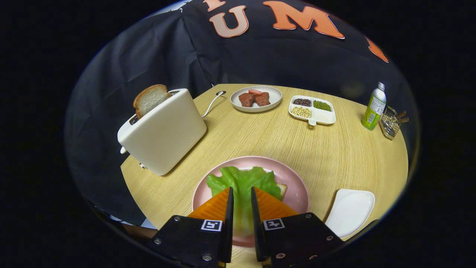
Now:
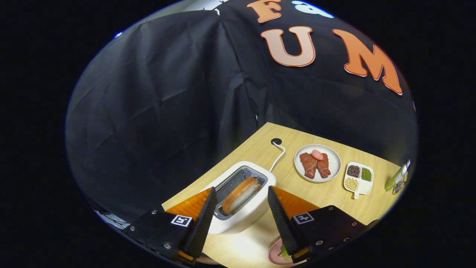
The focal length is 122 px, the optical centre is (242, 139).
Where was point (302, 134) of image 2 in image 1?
[247, 85]
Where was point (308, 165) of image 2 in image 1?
[244, 100]
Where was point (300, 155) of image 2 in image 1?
[239, 95]
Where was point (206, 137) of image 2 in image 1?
hidden
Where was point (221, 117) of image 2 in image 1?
hidden
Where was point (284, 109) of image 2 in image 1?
[234, 73]
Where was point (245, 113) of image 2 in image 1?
[202, 85]
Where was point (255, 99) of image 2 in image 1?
[209, 70]
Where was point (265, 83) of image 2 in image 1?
[216, 55]
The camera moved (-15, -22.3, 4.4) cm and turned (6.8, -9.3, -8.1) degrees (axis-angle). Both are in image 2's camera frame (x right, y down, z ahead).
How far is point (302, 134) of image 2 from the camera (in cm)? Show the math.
Match in image 1: (247, 85)
Lens distortion: too large to triangulate
Estimated depth: about 59.8 cm
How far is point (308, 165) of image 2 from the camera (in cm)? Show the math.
Match in image 1: (244, 100)
Lens distortion: too large to triangulate
Estimated depth: about 40.7 cm
